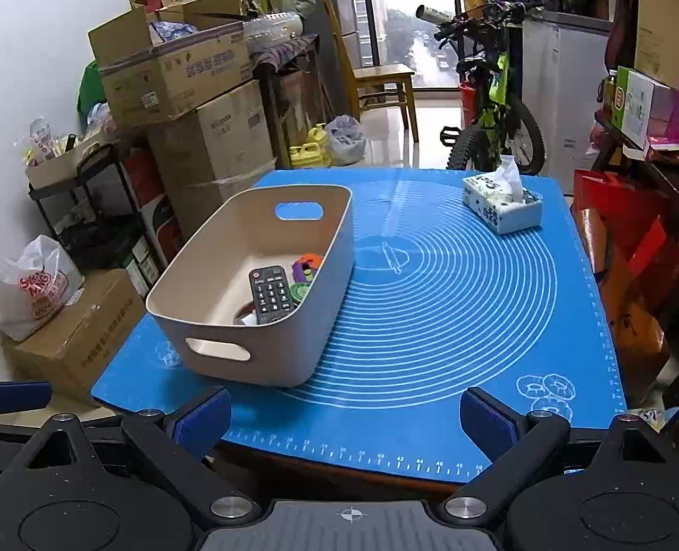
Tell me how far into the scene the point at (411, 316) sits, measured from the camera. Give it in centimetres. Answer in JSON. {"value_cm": 51.2}
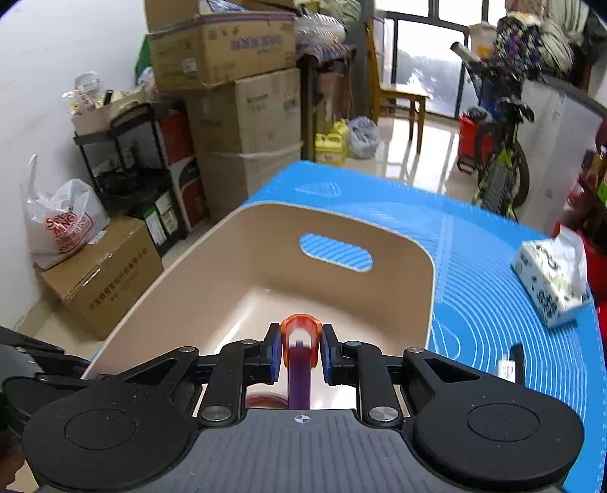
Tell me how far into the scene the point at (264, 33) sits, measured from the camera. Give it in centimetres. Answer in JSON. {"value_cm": 69.3}
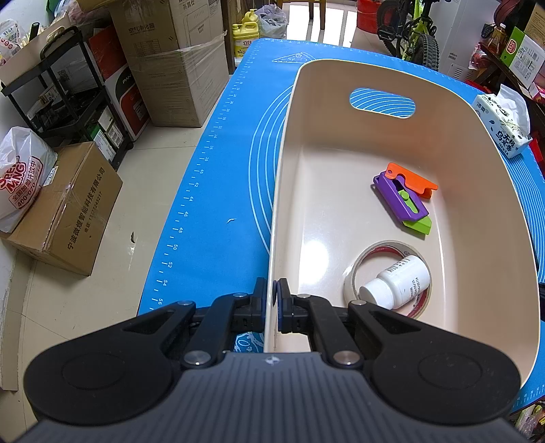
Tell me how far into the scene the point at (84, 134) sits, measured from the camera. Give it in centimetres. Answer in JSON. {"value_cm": 65.9}
